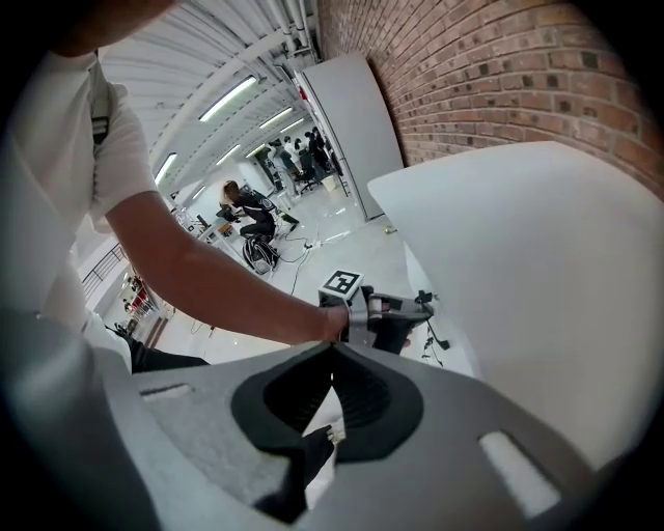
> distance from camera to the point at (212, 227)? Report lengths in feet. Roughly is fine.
5
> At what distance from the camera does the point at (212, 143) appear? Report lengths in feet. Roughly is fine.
11
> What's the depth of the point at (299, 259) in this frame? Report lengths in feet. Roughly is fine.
5
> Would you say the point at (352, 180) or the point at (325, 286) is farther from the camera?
point at (352, 180)
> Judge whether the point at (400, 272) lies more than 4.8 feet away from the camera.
no
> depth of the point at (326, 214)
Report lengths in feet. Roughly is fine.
7
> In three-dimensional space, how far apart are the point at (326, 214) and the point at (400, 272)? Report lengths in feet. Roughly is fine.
5
